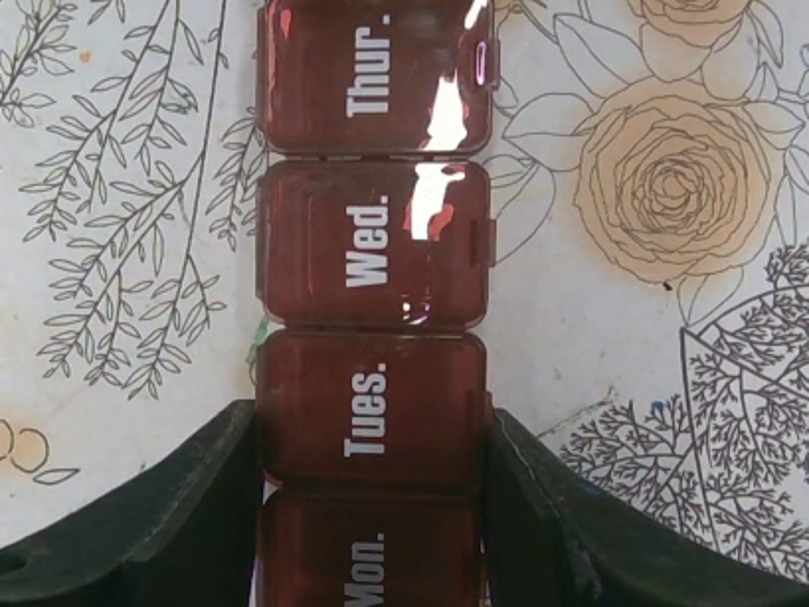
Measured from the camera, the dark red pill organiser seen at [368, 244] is 129 mm away.
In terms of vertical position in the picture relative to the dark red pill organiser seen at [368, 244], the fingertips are further down.
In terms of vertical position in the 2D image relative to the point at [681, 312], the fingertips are further down.
